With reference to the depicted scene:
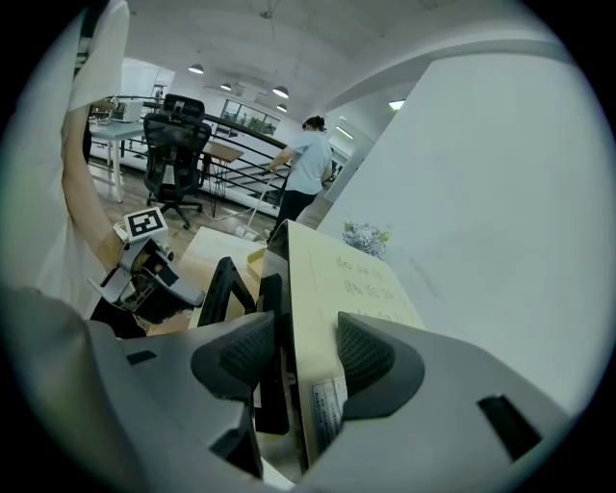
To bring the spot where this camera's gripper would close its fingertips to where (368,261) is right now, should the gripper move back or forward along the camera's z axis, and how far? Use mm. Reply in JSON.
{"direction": "forward", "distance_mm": 113}

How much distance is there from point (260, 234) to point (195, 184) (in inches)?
35.43

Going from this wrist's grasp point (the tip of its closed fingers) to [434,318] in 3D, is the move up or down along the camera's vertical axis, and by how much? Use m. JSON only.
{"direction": "down", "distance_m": 0.145}

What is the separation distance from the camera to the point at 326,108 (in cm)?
298.2

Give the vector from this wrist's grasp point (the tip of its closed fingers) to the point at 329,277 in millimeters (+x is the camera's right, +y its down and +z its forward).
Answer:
(29, -16, 40)

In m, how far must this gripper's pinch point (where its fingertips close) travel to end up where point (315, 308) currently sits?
0.013

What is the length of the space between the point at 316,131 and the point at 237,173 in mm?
1593

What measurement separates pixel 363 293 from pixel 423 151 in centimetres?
61.6

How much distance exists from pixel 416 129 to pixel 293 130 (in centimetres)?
433.9

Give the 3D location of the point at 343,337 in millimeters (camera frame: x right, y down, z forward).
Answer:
(27, 75, 101)

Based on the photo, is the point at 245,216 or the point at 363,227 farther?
the point at 245,216

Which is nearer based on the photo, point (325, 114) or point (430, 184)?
point (430, 184)

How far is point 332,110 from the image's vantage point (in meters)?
2.998

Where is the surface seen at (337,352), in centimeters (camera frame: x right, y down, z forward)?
(2.4, 9.2, 10.2)

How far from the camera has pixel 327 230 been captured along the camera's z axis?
929 mm

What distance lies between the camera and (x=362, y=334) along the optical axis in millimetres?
81

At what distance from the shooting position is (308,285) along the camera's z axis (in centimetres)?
12.6

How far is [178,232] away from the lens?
3.758 feet

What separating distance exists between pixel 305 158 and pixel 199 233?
963 mm

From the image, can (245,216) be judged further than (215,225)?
Yes

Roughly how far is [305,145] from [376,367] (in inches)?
49.76

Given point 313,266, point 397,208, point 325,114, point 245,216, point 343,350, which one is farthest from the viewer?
point 325,114

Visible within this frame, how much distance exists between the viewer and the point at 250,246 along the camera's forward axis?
1.638 ft

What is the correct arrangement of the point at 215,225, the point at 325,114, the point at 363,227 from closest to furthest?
the point at 363,227, the point at 215,225, the point at 325,114

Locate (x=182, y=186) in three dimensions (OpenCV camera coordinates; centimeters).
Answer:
(-105.8, -46.9, 95.3)

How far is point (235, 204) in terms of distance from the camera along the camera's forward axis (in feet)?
6.336

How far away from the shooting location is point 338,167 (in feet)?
13.216
